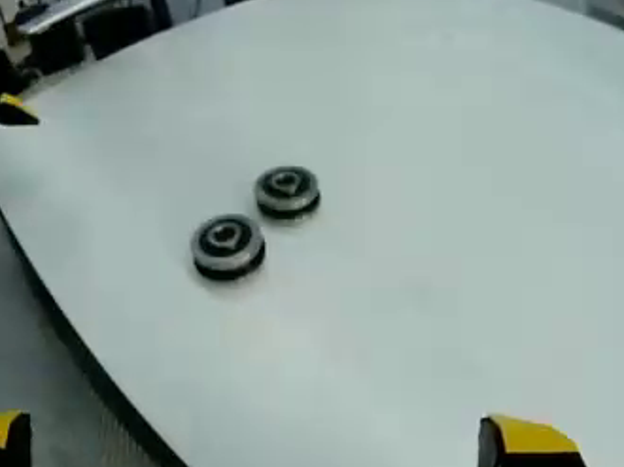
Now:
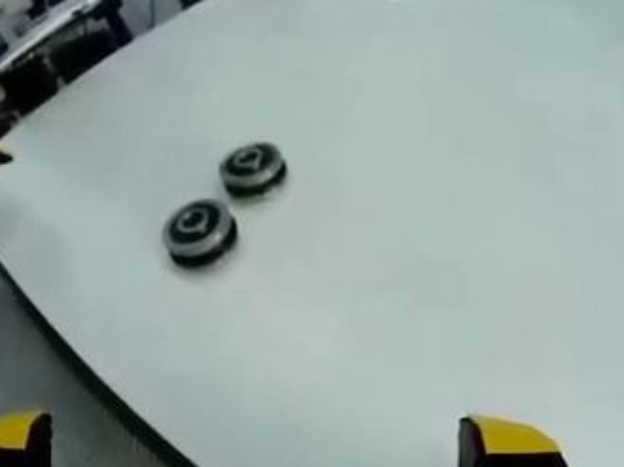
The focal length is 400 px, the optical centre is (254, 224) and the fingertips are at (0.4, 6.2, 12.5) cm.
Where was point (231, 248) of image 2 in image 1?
[257, 269]
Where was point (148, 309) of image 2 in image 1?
[167, 317]
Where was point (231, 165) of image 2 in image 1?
[267, 184]
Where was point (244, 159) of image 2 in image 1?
[282, 181]
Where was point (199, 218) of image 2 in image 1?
[230, 233]
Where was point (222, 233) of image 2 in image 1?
[251, 253]
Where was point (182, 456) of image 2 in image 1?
[174, 455]
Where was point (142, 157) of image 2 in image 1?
[174, 155]
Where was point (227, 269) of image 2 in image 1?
[252, 289]
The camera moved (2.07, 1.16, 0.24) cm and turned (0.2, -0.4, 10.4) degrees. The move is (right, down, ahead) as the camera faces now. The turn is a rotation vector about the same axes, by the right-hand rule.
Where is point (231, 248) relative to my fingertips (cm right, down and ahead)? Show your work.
Match in image 1: (257, 269)
Lens distortion: small
Without the rotation = (257, 269) rotated by (-0.2, 0.4, -10.4) degrees = (268, 269)
Parallax in x = 268 - 231 = 37 px
Pixels from centre = 268 - 254 = 14 px
Depth = (focal length * move right - pixels from centre * move ahead) / parallax = (400 * 2.07 - 14 * 0.24) / 37 = (828 - 3.36) / 37 = 824.64 / 37 = 22.3 cm
Right of the camera = (x - centre x) * depth / focal length = (231 - 254) * 22.3 / 400 = -1.3 cm
Down from the camera = (y - centre y) * depth / focal length = (248 - 224) * 22.3 / 400 = 1.3 cm
Offset = (right, down, depth) - fingertips = (-1.3, 1.3, 22.3) - (0.4, 6.2, 12.5) = (-1.7, -4.9, 9.8) cm
Between the fingers? no
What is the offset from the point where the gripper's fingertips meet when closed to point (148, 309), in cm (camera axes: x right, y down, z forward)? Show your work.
Match in image 1: (167, 317)
Lens distortion: small
Without the rotation = (167, 317) rotated by (-0.2, 0.4, -10.4) degrees = (188, 332)
Parallax in x = 188 - 148 = 40 px
Pixels from centre = 188 - 254 = -66 px
Depth = (focal length * move right - pixels from centre * move ahead) / parallax = (400 * 2.07 - (-66) * 0.24) / 40 = (828 - (-15.84)) / 40 = 843.84 / 40 = 21.1 cm
Right of the camera: about -5.8 cm
Down from the camera: about 4.6 cm
Offset = (right, down, depth) - fingertips = (-5.8, 4.6, 21.1) - (0.4, 6.2, 12.5) = (-6.2, -1.6, 8.6) cm
Between the fingers? no
